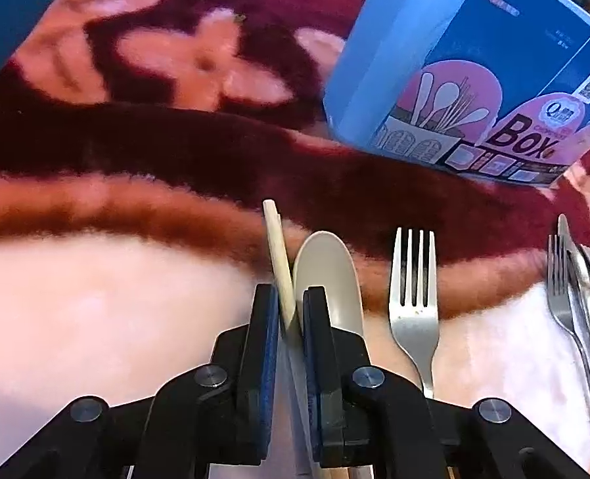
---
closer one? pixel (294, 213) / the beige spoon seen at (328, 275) the beige spoon seen at (328, 275)
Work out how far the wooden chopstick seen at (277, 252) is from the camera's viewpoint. 13.2 cm
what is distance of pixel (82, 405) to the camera 6.9 cm
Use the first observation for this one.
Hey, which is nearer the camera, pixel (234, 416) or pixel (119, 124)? pixel (234, 416)
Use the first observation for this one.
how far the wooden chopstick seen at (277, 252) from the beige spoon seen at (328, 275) 1.9 cm
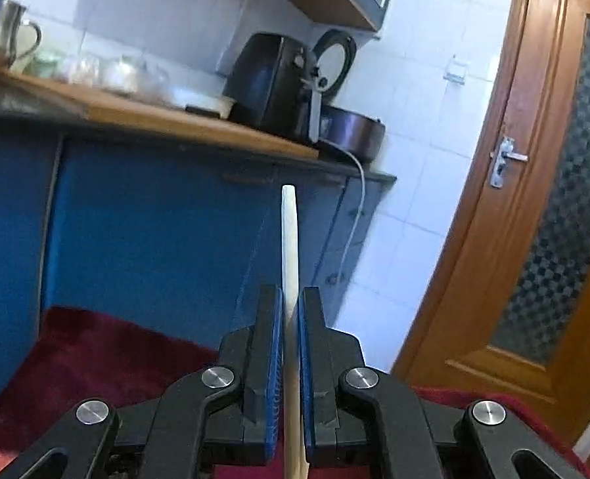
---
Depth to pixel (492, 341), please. 133.7 cm
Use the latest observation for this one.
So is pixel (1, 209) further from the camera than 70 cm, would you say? nope
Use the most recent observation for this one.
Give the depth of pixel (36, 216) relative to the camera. 39.5 cm
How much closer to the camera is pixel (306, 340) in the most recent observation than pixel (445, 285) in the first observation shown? 7.3 cm
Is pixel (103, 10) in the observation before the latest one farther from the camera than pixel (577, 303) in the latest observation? nope
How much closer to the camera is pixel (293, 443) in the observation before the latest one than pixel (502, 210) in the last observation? 115.0 cm
